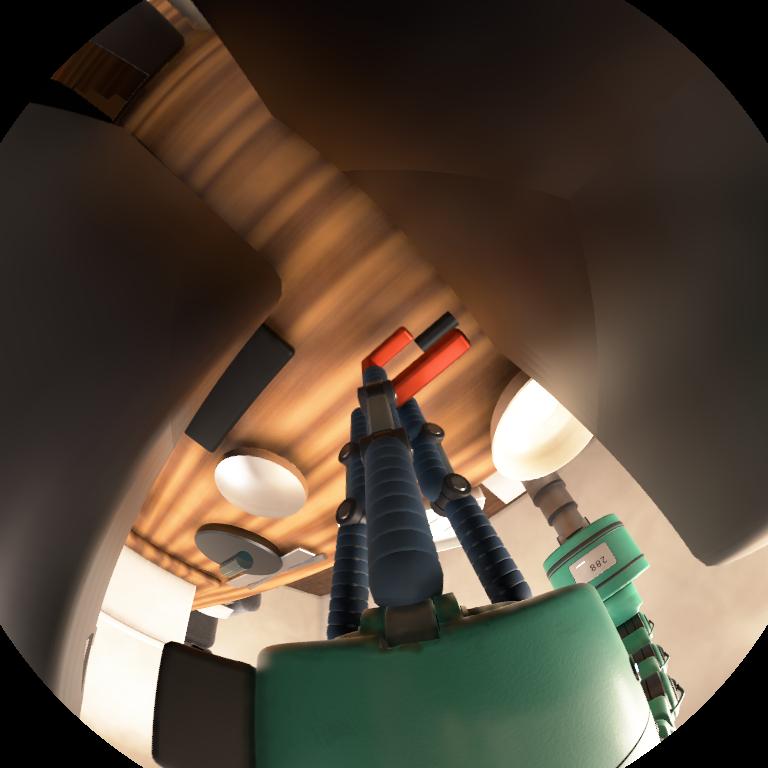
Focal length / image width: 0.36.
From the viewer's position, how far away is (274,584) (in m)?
0.514

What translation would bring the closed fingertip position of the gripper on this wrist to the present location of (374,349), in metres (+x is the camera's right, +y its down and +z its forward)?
(-0.008, -0.046, 0.064)

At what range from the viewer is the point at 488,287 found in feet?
0.431

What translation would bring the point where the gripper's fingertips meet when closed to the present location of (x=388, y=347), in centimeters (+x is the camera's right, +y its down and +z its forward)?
(0.5, -4.7, 5.7)

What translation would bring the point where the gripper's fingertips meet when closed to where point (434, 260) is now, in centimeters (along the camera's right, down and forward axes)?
(3.9, -11.0, 1.5)

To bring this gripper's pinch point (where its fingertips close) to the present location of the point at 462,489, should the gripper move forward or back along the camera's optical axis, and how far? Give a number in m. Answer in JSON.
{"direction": "back", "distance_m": 0.062}

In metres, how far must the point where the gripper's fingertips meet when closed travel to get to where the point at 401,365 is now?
0.107

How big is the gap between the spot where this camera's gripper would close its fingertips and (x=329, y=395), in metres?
0.121

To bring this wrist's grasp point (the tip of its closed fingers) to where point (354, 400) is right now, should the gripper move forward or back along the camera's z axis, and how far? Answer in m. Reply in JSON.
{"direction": "forward", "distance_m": 0.113}

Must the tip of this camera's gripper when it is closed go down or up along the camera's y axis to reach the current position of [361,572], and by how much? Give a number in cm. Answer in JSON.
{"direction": "down", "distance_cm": 6.2}

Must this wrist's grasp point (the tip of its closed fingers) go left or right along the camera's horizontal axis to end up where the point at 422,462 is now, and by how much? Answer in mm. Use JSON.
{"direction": "right", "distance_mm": 20}

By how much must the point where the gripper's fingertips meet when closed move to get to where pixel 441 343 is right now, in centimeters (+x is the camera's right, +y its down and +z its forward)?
(3.5, -4.0, -1.5)

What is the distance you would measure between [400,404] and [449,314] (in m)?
0.073

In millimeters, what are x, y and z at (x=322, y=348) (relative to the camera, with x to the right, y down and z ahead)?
(-59, -34, 257)

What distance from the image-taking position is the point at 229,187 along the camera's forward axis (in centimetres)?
17.2

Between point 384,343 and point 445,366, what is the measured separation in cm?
8.1

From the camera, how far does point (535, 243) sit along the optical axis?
0.199ft

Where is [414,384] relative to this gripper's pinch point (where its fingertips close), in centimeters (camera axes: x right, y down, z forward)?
(2.0, -1.6, -0.8)

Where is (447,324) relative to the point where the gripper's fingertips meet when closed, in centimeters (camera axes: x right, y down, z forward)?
(4.6, -5.8, 1.0)

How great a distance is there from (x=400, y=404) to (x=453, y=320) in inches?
2.76
